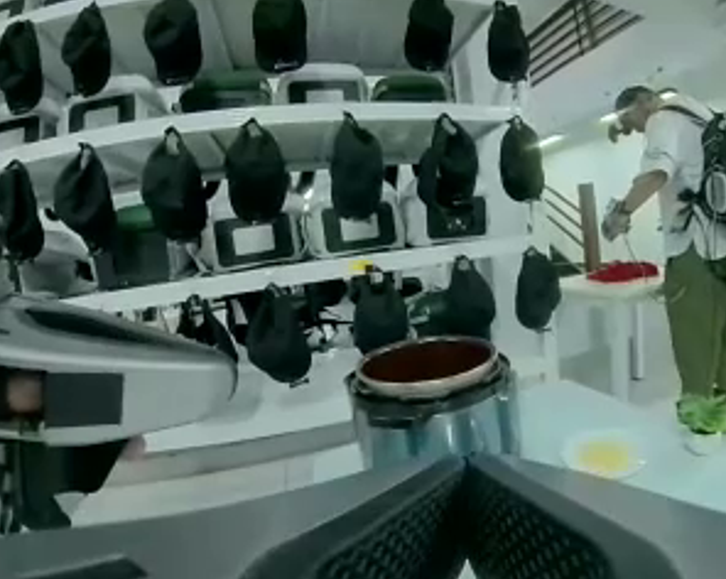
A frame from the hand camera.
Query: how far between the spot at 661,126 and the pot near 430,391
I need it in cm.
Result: About 127.9 centimeters.
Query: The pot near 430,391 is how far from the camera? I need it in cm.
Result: About 45.9 centimeters.
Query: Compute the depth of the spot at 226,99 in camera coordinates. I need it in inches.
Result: About 44.5 inches.
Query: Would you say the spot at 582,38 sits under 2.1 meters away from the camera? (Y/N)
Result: N.
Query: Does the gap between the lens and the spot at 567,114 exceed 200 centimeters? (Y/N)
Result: Y.
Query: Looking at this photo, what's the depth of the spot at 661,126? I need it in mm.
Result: About 951 millimeters.
